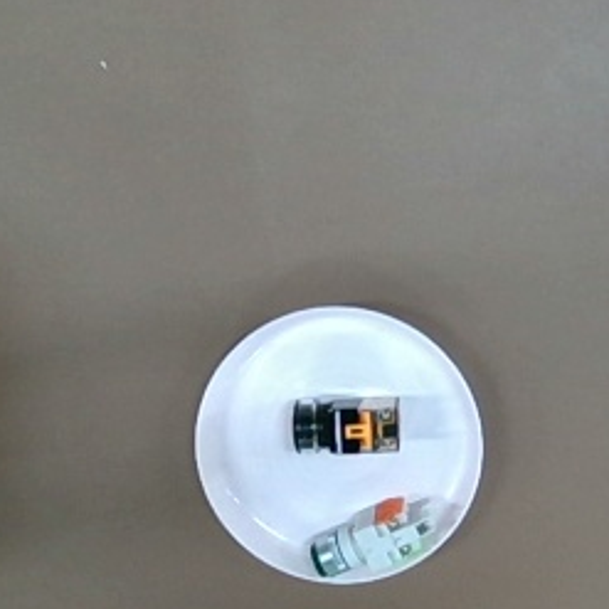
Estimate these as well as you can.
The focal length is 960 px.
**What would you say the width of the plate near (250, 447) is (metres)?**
0.185 metres

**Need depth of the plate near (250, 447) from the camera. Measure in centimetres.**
Roughly 62.7 centimetres.

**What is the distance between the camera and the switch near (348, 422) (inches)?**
About 23.3 inches from the camera.

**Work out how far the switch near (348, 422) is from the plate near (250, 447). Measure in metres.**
The distance is about 0.079 metres.

